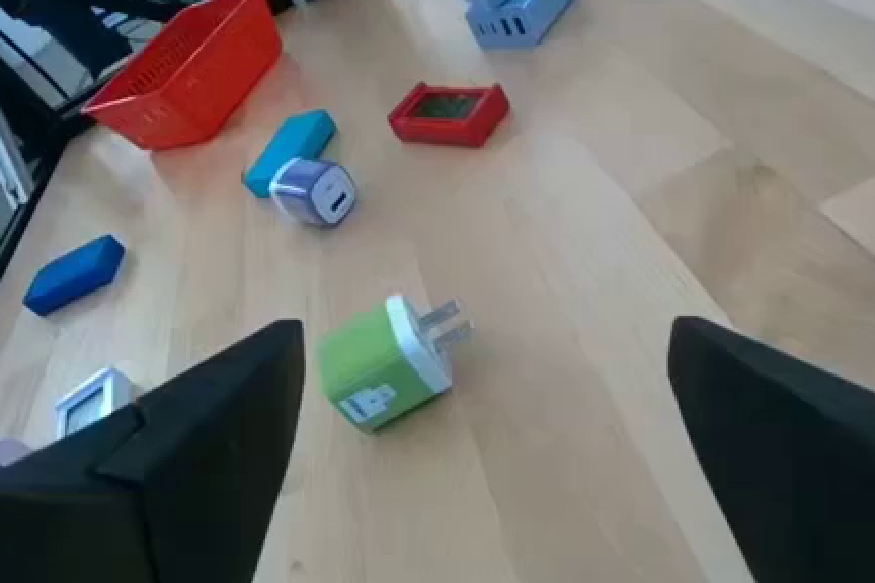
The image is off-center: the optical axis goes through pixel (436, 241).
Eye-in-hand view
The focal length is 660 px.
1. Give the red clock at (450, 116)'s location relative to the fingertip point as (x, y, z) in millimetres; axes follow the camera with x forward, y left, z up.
(247, 2, 84)
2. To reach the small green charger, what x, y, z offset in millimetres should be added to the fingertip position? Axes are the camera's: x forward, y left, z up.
(120, 28, -21)
